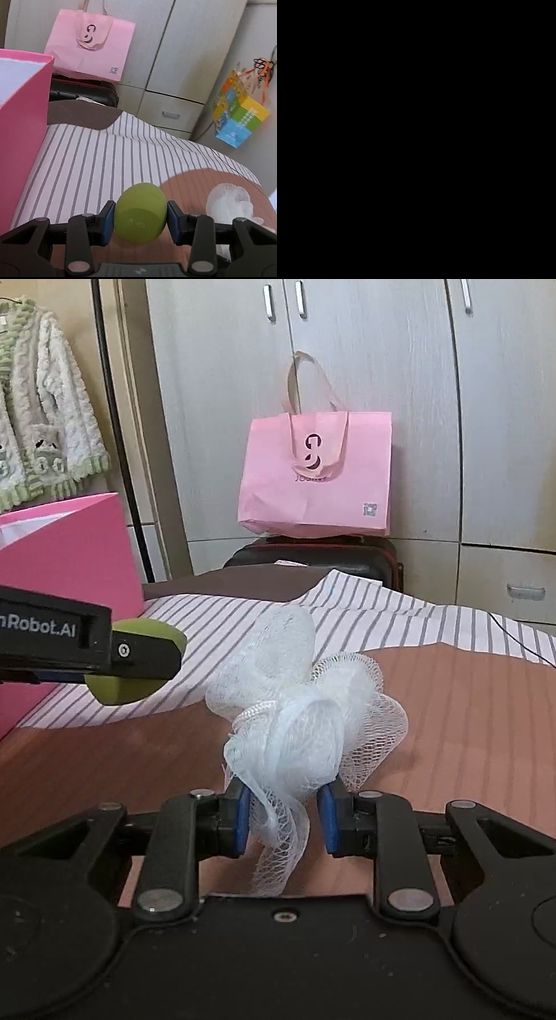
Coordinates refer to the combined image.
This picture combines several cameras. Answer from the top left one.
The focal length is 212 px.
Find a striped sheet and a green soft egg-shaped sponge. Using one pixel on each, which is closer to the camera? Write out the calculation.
Striped sheet: at (91, 157), depth ≈ 26.6 cm
Green soft egg-shaped sponge: at (140, 213), depth ≈ 12.5 cm
Comparison: 12.5 < 26.6
Answer: green soft egg-shaped sponge
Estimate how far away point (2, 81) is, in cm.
21.0
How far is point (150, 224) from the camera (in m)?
0.126
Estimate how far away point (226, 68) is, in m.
0.940
